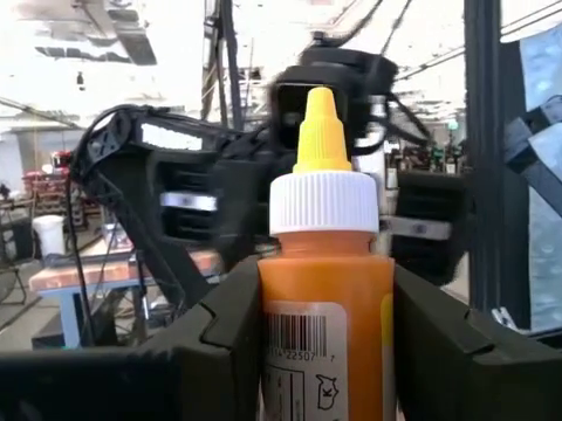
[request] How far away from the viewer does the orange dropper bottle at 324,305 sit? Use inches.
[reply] 3.1 inches
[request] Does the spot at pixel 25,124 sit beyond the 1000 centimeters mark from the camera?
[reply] no
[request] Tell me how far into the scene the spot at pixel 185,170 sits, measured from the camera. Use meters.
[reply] 0.248 meters
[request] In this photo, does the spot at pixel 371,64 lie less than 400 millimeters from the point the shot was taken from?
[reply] yes
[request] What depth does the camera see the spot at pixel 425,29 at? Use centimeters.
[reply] 410.9 centimeters
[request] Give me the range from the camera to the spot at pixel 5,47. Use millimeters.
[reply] 4287 millimeters
